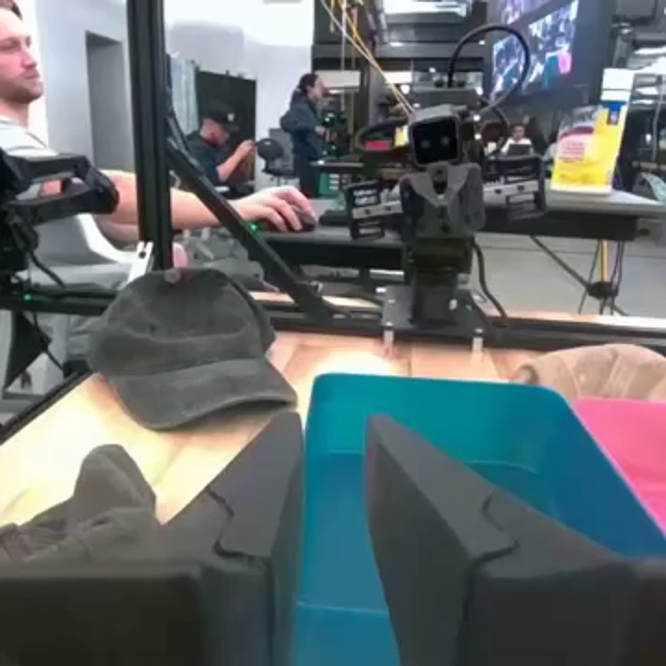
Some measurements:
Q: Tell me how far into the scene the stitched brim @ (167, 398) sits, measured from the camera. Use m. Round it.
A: approximately 0.54 m
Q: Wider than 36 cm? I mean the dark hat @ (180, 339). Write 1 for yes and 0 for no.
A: 0
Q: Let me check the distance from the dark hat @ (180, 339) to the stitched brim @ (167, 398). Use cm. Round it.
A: approximately 7 cm
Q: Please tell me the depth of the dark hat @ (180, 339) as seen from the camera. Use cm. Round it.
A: approximately 59 cm
